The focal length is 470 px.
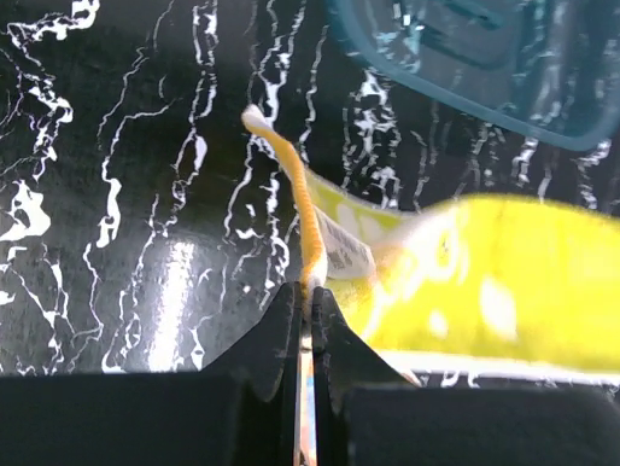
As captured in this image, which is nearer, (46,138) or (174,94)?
(46,138)

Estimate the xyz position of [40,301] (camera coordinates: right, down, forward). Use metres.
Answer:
(-0.195, 0.049, 0.340)

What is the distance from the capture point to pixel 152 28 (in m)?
0.353

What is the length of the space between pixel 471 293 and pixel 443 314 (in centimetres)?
2.1

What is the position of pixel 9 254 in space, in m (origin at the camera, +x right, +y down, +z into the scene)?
(-0.210, 0.015, 0.328)

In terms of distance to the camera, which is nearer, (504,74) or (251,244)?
(251,244)

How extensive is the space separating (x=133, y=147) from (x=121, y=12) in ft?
0.321

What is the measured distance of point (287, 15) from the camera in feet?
1.307

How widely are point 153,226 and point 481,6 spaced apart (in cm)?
40.0

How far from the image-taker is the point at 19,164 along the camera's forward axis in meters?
0.325

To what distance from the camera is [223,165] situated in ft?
1.272

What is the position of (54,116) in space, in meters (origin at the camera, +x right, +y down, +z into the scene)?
(-0.180, -0.082, 0.332)

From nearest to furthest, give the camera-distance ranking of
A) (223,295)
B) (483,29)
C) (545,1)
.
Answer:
(223,295)
(483,29)
(545,1)

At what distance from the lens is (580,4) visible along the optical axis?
537mm

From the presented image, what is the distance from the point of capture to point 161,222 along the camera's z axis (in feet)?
1.217

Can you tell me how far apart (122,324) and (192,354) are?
0.063 m

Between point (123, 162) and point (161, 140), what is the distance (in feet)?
0.107

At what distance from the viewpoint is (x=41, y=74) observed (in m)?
0.326

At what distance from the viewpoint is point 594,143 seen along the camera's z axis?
572 mm

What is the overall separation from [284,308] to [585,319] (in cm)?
25.6

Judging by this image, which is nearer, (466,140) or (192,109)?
(192,109)

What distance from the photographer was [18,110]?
0.322 m

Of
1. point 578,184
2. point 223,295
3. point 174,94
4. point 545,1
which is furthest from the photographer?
point 578,184
